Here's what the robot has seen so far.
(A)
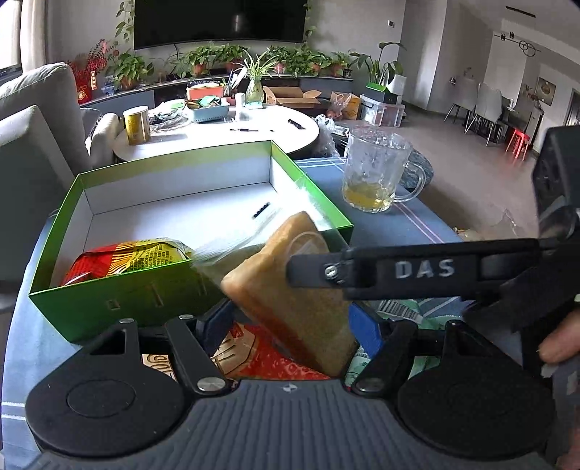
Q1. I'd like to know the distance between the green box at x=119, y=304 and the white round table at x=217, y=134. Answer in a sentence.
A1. I get 0.756m.

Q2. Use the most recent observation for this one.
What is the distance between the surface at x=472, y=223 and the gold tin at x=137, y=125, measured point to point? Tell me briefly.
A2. 1.831m

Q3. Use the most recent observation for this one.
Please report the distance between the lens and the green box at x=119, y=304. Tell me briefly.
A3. Maybe 0.172m.

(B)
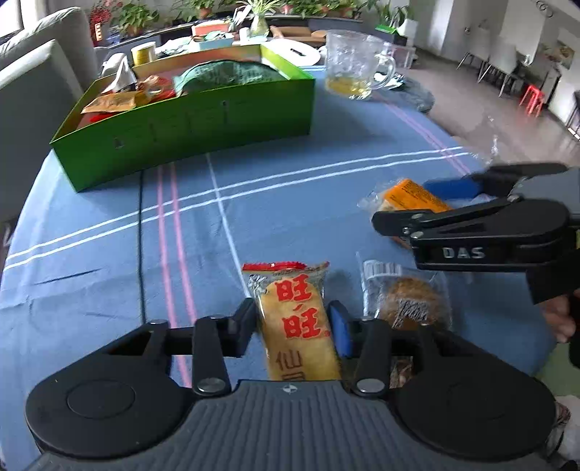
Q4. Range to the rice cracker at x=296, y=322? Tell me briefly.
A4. Around 0.128m.

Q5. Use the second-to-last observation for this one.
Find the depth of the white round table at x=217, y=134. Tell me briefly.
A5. Depth: 0.809m.

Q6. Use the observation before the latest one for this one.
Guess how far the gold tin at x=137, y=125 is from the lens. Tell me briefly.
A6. Looks like 0.711m.

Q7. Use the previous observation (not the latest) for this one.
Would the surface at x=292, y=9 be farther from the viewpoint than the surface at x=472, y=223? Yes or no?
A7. yes

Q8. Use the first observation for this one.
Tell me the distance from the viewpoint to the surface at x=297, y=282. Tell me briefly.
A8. About 0.137m.

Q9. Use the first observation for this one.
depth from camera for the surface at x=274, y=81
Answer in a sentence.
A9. I'd say 2.178m.

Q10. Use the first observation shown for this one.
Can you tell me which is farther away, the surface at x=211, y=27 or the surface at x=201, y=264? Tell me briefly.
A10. The surface at x=211, y=27, by depth.

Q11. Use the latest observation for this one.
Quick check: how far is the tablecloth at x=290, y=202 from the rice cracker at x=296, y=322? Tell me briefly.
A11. Approximately 0.117m.

